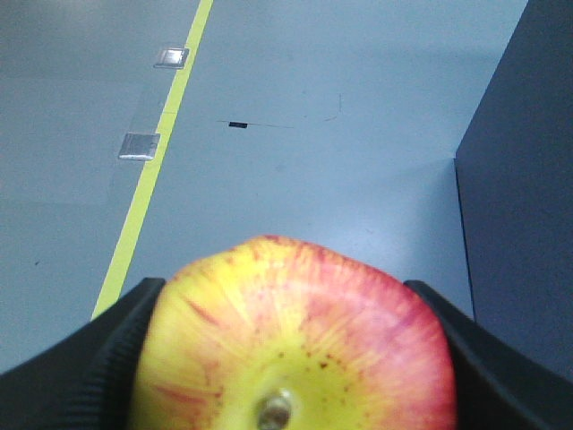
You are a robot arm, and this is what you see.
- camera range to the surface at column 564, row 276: 0.767 meters.
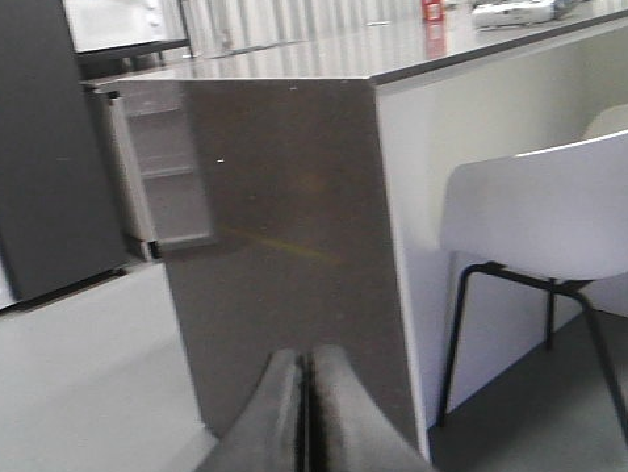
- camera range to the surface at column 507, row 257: 1.352 meters.
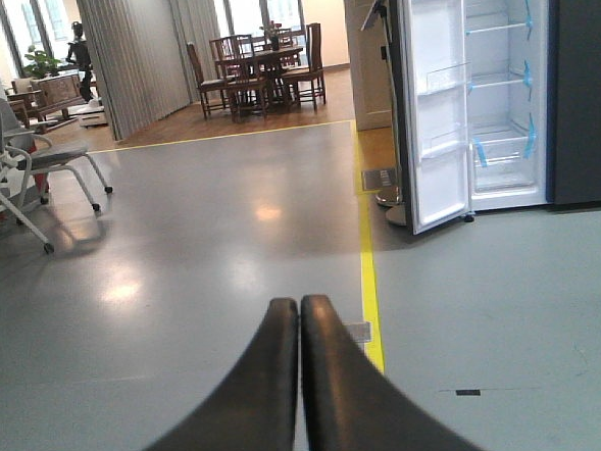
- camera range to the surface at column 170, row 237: 2.858 meters.
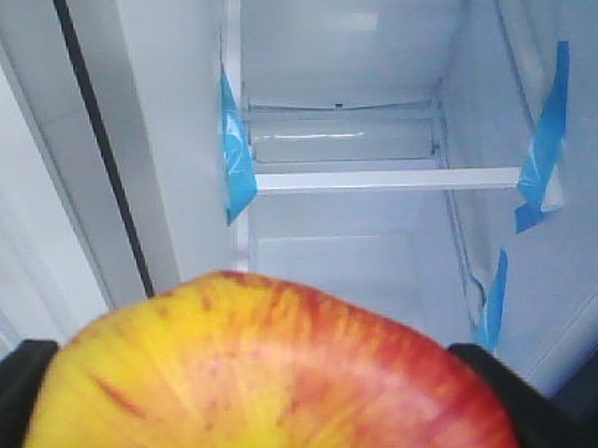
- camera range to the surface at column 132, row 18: 0.313 meters.
